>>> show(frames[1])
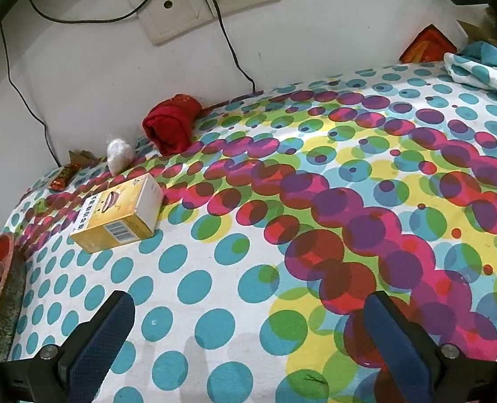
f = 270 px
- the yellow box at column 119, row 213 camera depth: 20.3cm
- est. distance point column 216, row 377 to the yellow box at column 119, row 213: 14.7cm
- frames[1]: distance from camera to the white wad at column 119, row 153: 30.6cm
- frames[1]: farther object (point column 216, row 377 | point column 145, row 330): Point column 145, row 330
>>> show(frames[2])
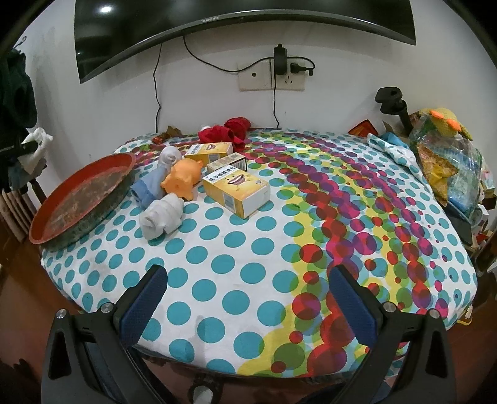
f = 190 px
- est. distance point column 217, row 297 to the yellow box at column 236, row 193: 12.5cm
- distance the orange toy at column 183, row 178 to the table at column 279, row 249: 16.3cm
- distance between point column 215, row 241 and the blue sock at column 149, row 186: 13.8cm
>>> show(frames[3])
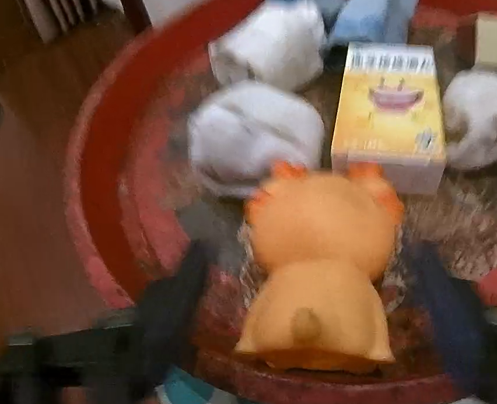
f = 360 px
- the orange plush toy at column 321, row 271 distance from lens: 10.7cm
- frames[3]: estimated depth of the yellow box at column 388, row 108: 15.6cm
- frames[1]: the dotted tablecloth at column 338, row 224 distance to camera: 15.8cm
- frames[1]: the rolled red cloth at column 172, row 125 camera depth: 27.7cm
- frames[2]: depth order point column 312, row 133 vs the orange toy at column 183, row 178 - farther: Point column 312, row 133
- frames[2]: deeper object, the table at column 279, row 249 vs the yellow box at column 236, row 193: The yellow box
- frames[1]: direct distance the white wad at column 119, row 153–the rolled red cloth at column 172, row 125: 8.7cm
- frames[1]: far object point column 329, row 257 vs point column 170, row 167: Point column 170, row 167
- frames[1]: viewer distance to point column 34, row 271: 25.2cm
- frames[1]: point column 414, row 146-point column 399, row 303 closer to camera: Point column 399, row 303
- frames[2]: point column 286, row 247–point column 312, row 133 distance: 37.9cm
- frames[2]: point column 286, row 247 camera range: 20.2cm
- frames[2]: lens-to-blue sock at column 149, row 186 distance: 25.9cm
